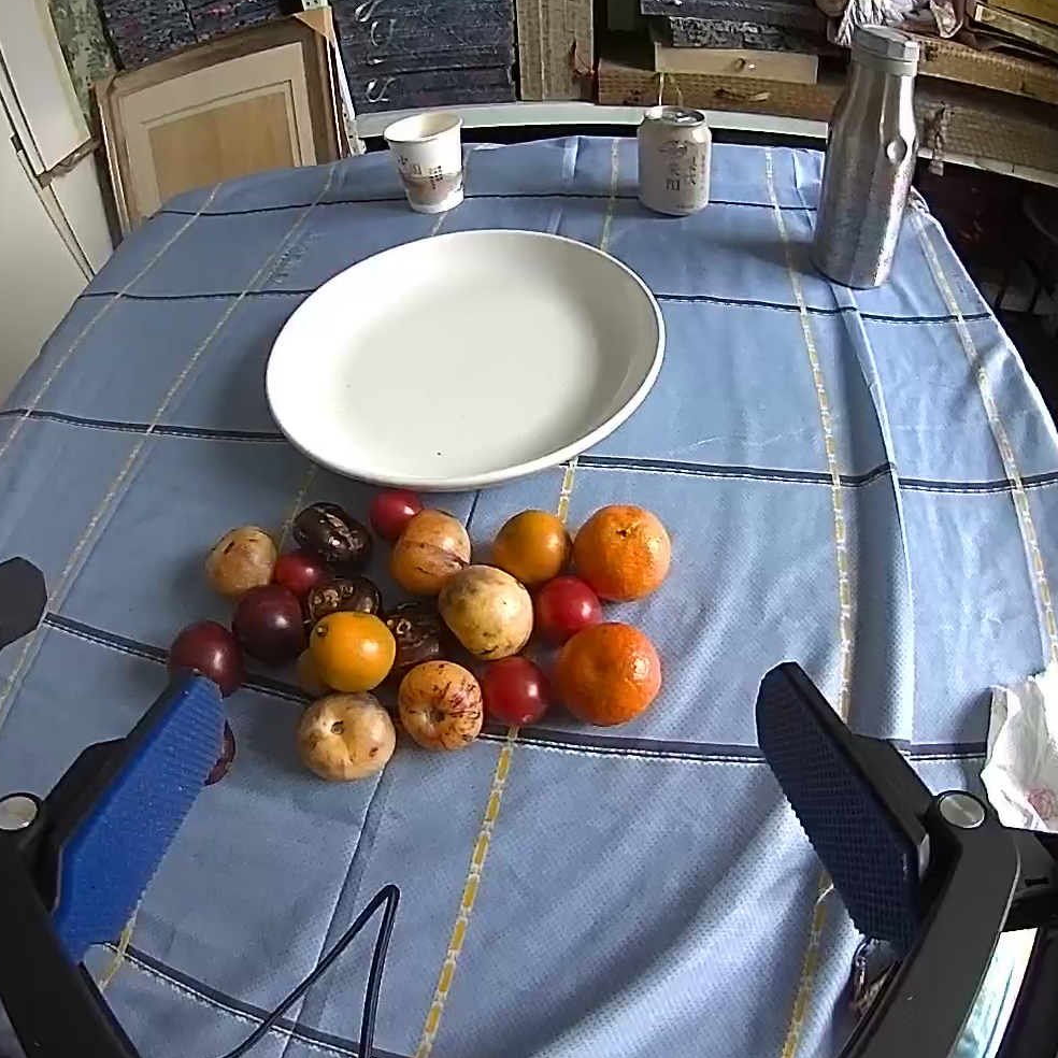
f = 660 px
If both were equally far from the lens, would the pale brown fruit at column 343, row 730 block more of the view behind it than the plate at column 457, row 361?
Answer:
No.
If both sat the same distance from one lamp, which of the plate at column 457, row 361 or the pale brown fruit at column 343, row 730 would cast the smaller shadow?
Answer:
The pale brown fruit.
